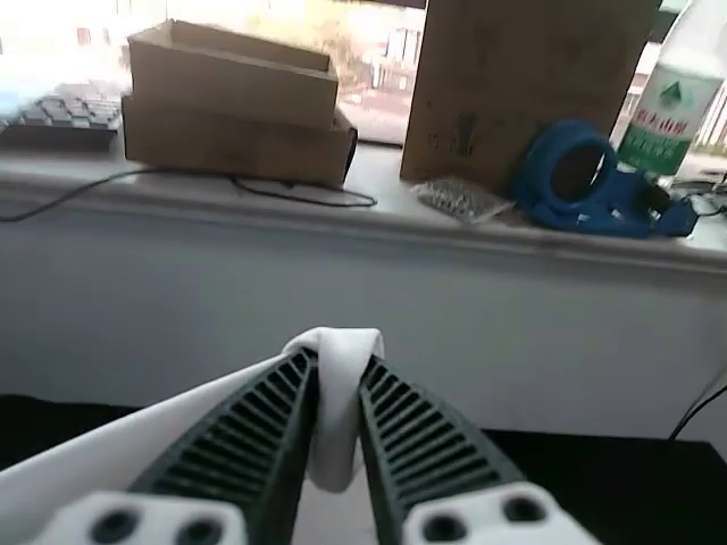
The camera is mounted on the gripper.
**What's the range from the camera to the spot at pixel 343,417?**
12.3 cm

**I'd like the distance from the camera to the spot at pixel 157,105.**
41.0 cm

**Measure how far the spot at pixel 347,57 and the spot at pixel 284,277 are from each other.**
33.4 cm

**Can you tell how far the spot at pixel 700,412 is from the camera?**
57.2 cm

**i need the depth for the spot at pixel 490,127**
45.1 cm

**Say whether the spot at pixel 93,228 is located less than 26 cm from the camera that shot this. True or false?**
false

